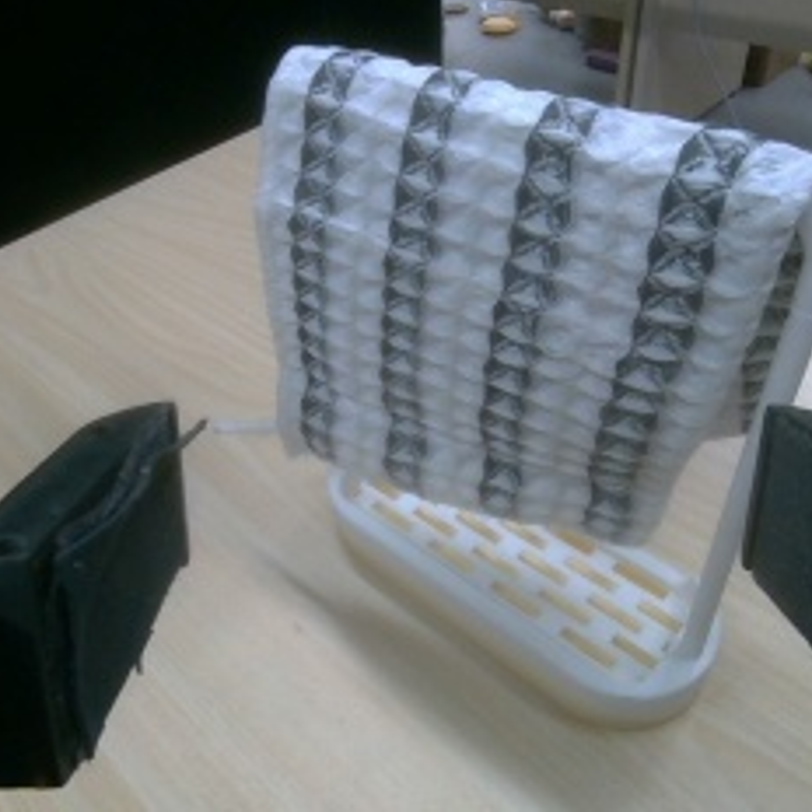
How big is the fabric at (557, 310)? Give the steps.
Real span ≈ 14.3 cm
Endpoints: (263, 248), (767, 355)
Span in the image = √((767 - 263)² + (355 - 248)²) = 515 px
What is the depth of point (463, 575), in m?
0.29
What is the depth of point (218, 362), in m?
0.43
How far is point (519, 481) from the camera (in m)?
0.24
